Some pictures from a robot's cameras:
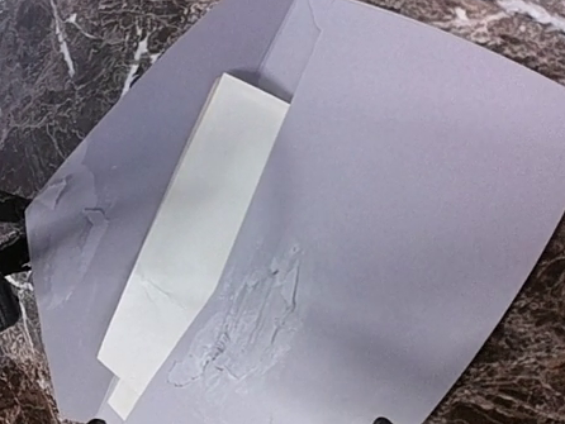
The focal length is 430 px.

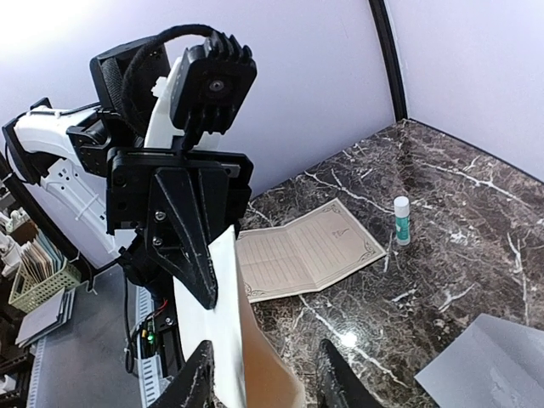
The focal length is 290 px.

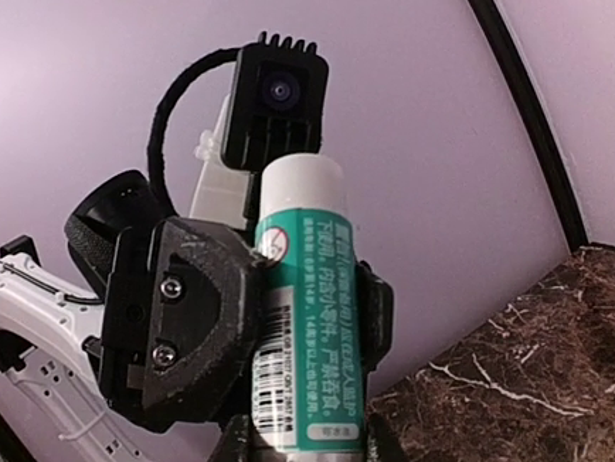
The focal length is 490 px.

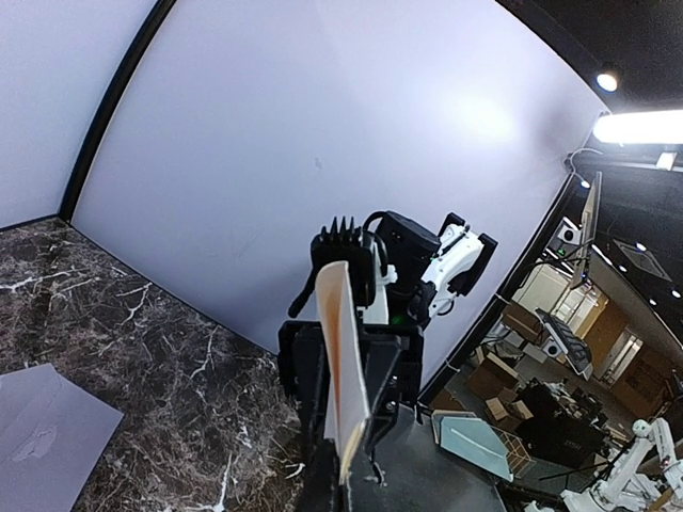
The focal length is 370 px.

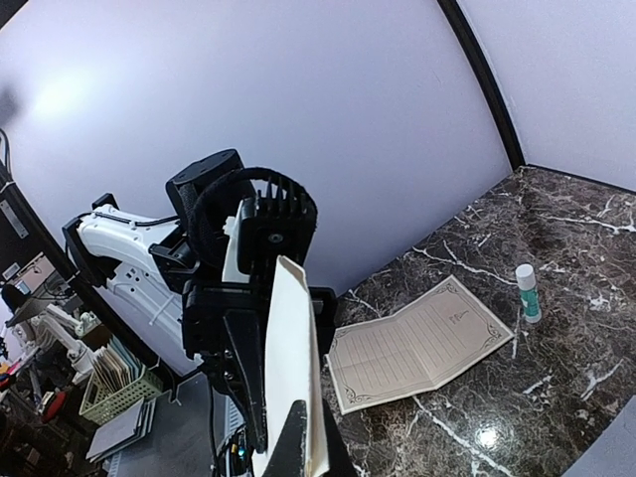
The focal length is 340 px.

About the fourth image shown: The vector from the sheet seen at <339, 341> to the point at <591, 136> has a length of 91.3 centimeters.
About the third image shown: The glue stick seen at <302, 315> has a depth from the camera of 9.4 centimeters.
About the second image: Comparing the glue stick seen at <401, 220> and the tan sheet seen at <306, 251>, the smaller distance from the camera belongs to the glue stick.
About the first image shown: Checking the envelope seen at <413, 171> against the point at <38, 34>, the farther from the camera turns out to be the point at <38, 34>.
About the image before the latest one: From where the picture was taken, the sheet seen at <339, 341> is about 10.7 centimeters away.
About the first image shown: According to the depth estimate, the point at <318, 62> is 14.2 centimeters from the camera.
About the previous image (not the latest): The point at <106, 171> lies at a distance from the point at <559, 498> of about 144.5 centimeters.
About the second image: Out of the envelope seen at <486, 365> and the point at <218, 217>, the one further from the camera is the envelope seen at <486, 365>.
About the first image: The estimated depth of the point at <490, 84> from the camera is 11.5 centimeters.
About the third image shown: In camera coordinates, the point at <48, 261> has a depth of 61.4 centimeters.
